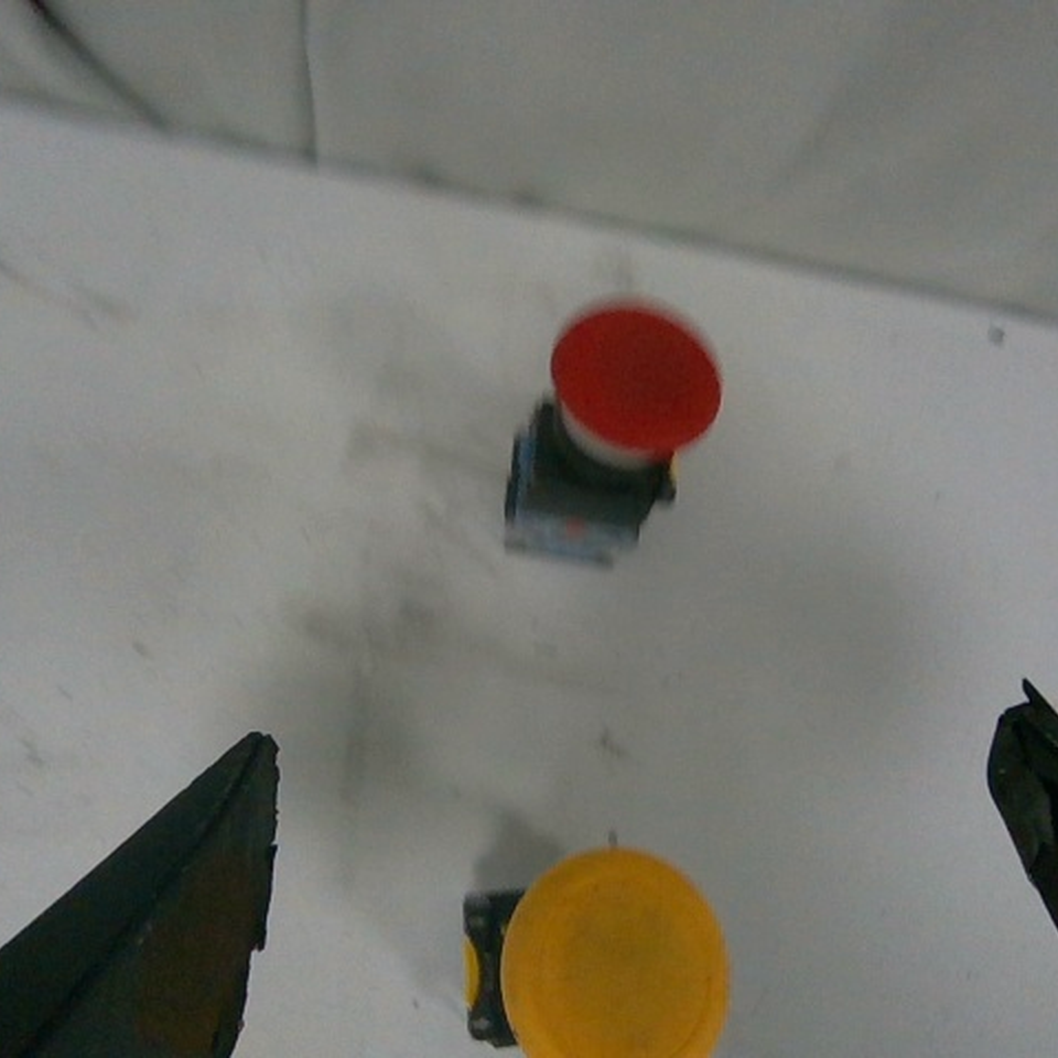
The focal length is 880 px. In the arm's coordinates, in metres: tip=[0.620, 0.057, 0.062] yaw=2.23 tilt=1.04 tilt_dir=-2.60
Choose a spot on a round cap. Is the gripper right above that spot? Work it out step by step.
Round cap: at (613, 955)
Spot straight below the gripper: (459, 879)
Gap right in the image ≈ 0.016 m
Gap up in the image ≈ -0.020 m
Image right, in the arm's axes = (cos(yaw), sin(yaw)) = (cos(2.23), sin(2.23)) = (-0.612, 0.790)
Image up, in the arm's axes = (-sin(yaw), cos(yaw)) = (-0.790, -0.612)
Move = gap right * image right + gap up * image up = 0.016 * (-0.612, 0.790) + (-0.020) * (-0.790, -0.612) = (0.006, 0.025) m
Target = tip + move = (0.620, 0.057) + (0.006, 0.025) = (0.626, 0.082) m
Length of the move = sqrt(0.006^2 + 0.025^2) = 0.026 m
Lined up (within 0.02 m)? 0.026 >= 0.02, so no
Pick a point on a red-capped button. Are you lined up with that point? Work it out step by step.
Red-capped button: at (635, 382)
Spot straight below the gripper: (459, 879)
Gap right in the image ≈ 0.022 m
Gap up in the image ≈ 0.089 m
Image right, in the arm's axes = (cos(yaw), sin(yaw)) = (cos(2.23), sin(2.23)) = (-0.612, 0.790)
Image up, in the arm's axes = (-sin(yaw), cos(yaw)) = (-0.790, -0.612)
Move = gap right * image right + gap up * image up = 0.022 * (-0.612, 0.790) + 0.089 * (-0.790, -0.612) = (-0.084, -0.037) m
Target = tip + move = (0.620, 0.057) + (-0.084, -0.037) = (0.536, 0.020) m
Length of the move = sqrt((-0.084)^2 + (-0.037)^2) = 0.092 m
Lined up (within 0.02 m)? 0.092 >= 0.02, so no
